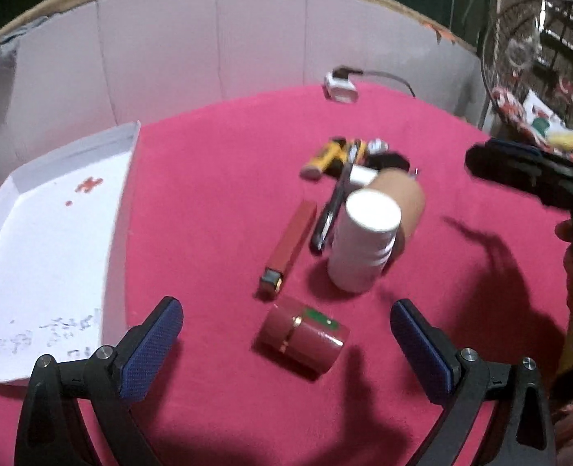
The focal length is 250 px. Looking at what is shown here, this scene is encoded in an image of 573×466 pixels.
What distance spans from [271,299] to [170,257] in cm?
8.2

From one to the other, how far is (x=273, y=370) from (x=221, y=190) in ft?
0.533

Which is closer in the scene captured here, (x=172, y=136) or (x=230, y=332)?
(x=230, y=332)

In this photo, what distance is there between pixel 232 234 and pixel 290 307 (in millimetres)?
88

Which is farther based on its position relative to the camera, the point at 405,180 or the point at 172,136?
the point at 172,136

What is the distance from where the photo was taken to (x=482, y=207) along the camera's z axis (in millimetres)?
225

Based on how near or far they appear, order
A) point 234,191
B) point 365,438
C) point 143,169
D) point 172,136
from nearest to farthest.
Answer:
point 365,438
point 234,191
point 143,169
point 172,136

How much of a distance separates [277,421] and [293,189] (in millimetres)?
187

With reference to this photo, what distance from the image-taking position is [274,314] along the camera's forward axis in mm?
118

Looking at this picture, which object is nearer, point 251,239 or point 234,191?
point 251,239

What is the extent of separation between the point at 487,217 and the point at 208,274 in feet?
0.937

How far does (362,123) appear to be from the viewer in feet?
1.140

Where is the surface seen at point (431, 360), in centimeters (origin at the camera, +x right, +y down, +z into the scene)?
(5.1, 4.5, 7.0)

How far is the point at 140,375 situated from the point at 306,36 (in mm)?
573

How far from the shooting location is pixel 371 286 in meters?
0.154

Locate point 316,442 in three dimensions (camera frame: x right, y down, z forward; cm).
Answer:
(1.5, 10.5, 9.3)

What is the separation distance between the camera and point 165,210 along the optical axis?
20.5 centimetres

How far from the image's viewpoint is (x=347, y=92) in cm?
41.0

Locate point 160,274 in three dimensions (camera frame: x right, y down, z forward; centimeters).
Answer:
(-8.9, 2.9, 16.0)

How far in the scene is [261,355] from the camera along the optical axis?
127mm

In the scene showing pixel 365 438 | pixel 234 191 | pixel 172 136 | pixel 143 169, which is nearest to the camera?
pixel 365 438

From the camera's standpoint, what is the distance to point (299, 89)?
0.465m

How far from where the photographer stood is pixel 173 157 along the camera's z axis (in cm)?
26.8
